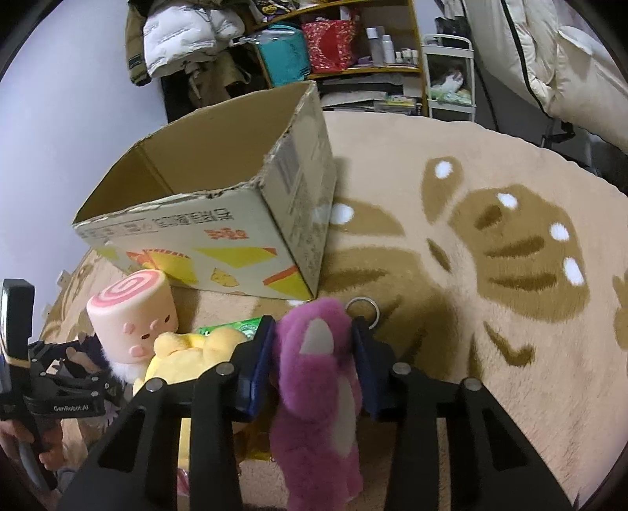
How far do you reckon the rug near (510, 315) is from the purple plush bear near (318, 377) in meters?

~0.143 m.

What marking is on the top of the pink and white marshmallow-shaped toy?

A pink swirl

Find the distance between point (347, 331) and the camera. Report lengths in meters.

~0.106 m.

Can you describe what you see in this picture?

Black gripper jaws are around a purple plush toy, with other soft toys and a cardboard box nearby on a tan patterned fluffy surface, and shelves and hanging coats behind.

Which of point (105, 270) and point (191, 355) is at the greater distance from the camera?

Point (105, 270).

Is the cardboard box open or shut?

The cardboard box is open at the top.

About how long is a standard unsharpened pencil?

A standard unsharpened pencil is about 19 centimetres long.

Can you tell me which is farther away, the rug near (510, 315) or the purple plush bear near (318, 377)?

The rug.

